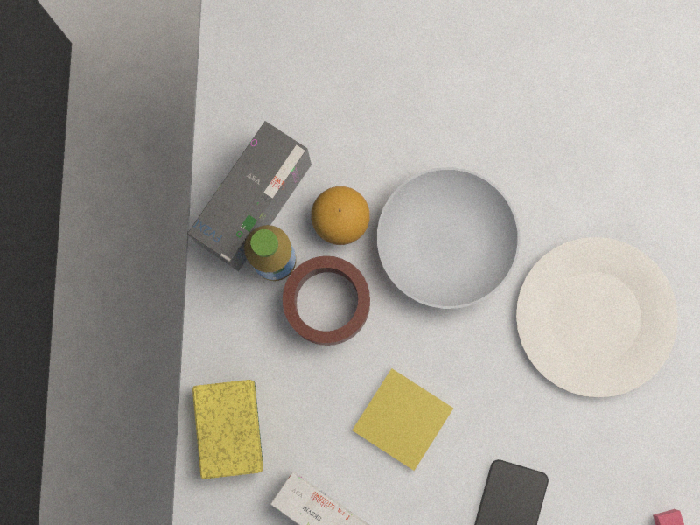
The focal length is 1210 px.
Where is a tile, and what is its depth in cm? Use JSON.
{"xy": [402, 419], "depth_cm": 145.4}
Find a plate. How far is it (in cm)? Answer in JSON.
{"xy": [597, 317], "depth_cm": 147.1}
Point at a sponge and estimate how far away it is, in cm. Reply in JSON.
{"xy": [227, 429], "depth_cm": 142.8}
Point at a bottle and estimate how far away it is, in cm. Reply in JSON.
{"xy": [270, 253], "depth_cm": 134.5}
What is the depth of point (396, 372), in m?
1.462
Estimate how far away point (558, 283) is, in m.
1.474
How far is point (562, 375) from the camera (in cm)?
145.4
